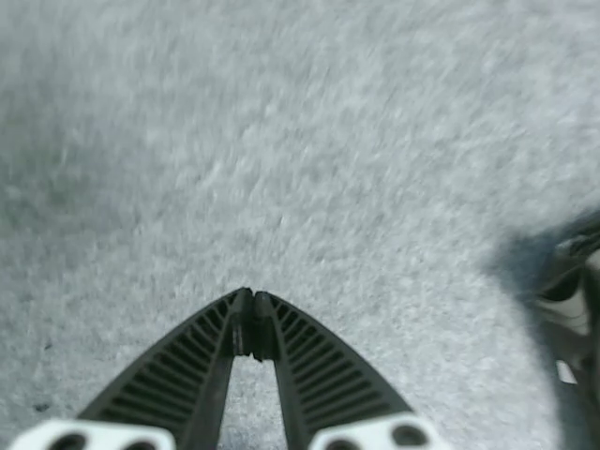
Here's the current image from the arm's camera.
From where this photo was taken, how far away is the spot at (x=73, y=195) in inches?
10.4 inches
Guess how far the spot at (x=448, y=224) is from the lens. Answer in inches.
10.3 inches
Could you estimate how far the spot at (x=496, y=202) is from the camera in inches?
10.2 inches
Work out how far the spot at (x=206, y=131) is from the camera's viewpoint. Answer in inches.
10.4 inches
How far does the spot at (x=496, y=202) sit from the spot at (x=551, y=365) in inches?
4.2 inches
